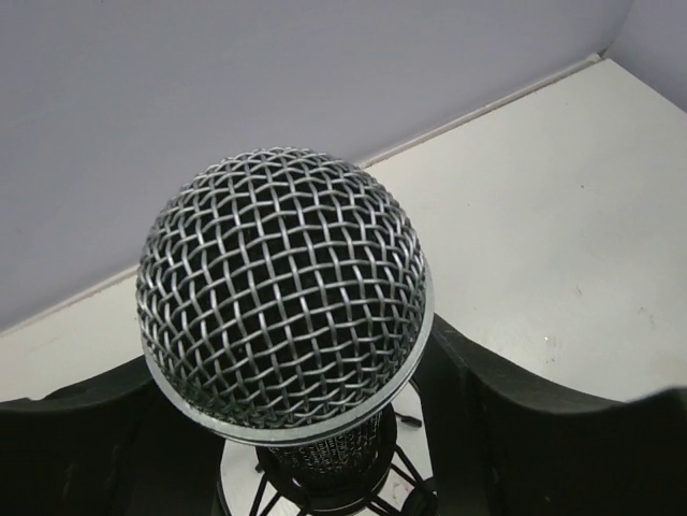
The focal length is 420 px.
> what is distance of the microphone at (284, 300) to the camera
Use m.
0.073 m.
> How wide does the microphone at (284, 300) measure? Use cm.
5.8 cm.
